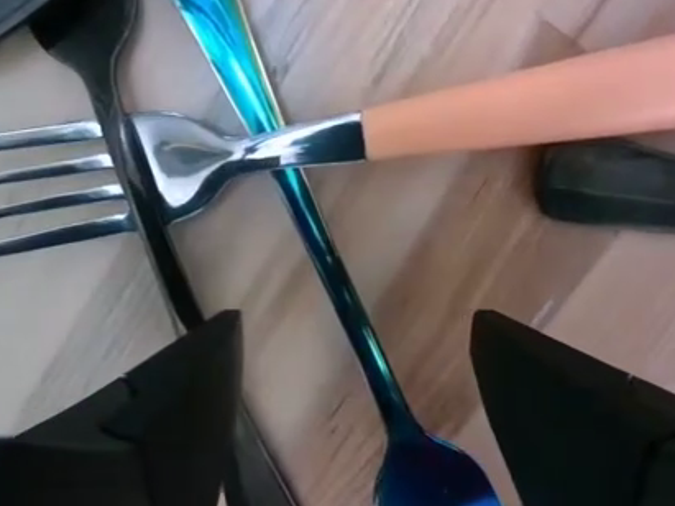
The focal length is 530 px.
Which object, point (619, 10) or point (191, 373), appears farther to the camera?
point (619, 10)

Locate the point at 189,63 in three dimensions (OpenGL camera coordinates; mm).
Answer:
(-32, 41, -112)

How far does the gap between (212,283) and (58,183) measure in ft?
0.137

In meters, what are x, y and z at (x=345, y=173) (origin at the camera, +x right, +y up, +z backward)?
(0.002, 0.018, -0.118)

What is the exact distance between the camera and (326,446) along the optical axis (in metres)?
0.132

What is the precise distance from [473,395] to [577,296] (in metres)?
0.033

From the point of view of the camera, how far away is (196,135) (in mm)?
114

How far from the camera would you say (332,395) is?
0.129 metres

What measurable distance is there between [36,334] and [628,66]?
0.466ft

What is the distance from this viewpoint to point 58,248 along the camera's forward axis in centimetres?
12.1

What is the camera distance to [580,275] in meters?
0.123

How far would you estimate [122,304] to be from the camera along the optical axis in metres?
0.124

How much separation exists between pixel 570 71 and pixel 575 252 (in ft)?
0.131

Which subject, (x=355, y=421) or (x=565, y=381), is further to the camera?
(x=355, y=421)

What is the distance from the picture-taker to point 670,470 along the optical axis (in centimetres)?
5.8

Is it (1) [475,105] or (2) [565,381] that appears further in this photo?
(1) [475,105]

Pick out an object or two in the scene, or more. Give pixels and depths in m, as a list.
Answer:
- slim blue metal fork (294, 204): 0.114 m
- black fork handle (143, 204): 0.116 m

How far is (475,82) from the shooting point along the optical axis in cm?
10.8
